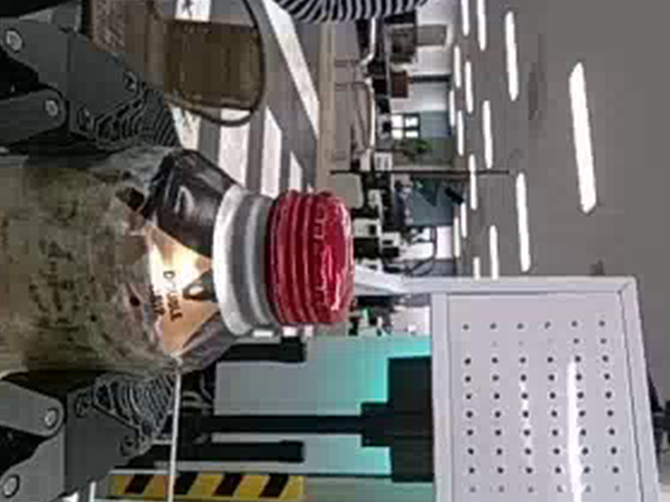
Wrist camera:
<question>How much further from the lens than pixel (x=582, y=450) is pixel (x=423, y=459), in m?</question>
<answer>0.91 meters</answer>
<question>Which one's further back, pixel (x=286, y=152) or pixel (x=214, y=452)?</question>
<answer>Pixel (x=286, y=152)</answer>
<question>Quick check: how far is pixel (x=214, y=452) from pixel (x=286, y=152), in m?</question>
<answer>4.03 meters</answer>
